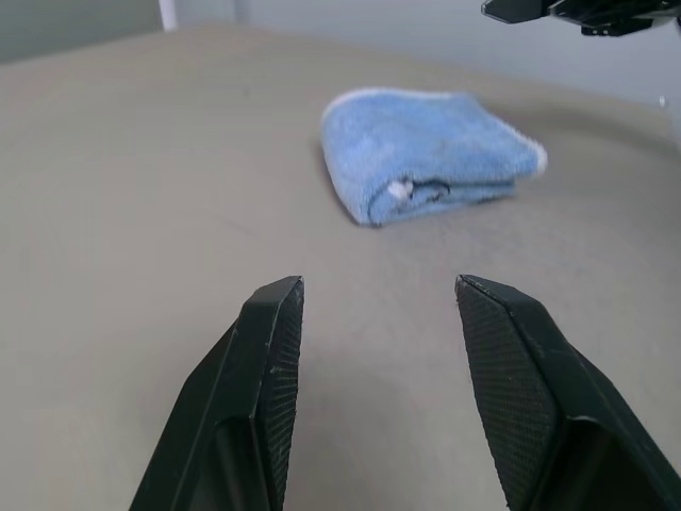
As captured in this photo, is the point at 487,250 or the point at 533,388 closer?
the point at 533,388

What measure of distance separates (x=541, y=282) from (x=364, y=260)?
0.105m

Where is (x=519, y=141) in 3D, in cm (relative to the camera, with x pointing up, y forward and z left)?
(8.6, 31.1, -13.3)

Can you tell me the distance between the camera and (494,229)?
0.285m

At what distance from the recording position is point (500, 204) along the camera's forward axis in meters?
0.309

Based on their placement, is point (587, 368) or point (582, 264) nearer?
point (587, 368)

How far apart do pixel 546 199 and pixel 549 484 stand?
29.4 cm

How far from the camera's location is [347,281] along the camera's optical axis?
238mm

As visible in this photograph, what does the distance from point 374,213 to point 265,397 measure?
0.215 metres

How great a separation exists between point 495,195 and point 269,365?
0.275m

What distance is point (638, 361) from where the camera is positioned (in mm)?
206

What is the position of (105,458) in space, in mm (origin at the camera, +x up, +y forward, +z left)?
(-76, 156, 88)

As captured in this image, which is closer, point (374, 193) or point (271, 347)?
point (271, 347)

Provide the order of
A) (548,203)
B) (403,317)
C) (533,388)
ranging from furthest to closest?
(548,203) → (403,317) → (533,388)

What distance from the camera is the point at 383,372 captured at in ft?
0.618

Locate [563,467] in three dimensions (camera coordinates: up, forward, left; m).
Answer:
(-0.031, 0.061, -0.033)

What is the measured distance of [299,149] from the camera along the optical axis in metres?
0.361

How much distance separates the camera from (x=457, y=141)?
12.16 inches

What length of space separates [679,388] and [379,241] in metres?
0.170

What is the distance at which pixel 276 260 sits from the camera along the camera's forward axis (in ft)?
0.817

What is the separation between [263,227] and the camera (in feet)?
0.894

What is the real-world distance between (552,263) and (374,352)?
0.138 m

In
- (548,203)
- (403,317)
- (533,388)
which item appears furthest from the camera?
(548,203)
